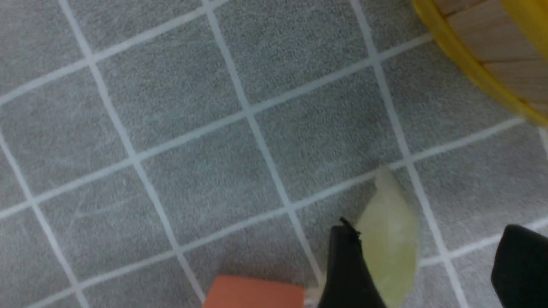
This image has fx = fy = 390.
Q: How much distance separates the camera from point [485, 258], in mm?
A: about 145 mm
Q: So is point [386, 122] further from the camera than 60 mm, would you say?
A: yes
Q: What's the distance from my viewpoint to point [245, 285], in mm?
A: about 151 mm
